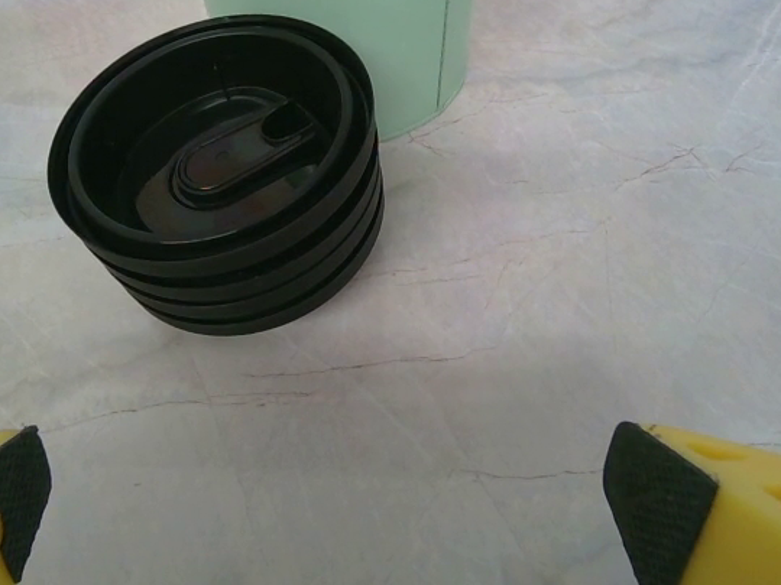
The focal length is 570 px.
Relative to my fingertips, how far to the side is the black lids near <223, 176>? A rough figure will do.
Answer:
left: 3 cm
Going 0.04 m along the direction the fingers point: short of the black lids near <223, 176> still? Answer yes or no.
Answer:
yes
